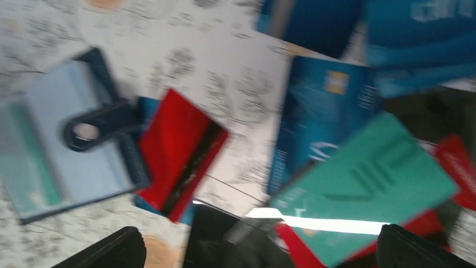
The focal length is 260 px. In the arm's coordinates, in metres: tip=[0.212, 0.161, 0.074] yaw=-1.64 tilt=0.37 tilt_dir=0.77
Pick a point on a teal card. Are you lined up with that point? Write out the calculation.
Teal card: pixel (369, 182)
Spot straight below the gripper: (294, 182)
Gap right in the picture ≈ 0.042 m
Gap up in the picture ≈ 0.003 m
Picture right, in the arm's axes = (cos(yaw), sin(yaw)) = (cos(-1.64), sin(-1.64)) = (-0.069, -0.998)
Picture up, in the arm's axes = (-sin(yaw), cos(yaw)) = (0.998, -0.069)
Move = gap right · picture right + gap up · picture up = 0.042 · (-0.069, -0.998) + 0.003 · (0.998, -0.069) = (0.000, -0.042) m
Target = tip + move = (0.212, 0.161) + (0.000, -0.042) = (0.212, 0.119) m
Distance to move = √(0.000² + (-0.042)²) = 0.042 m
Lined up (within 0.02 m)? 0.042 ≥ 0.02, so no
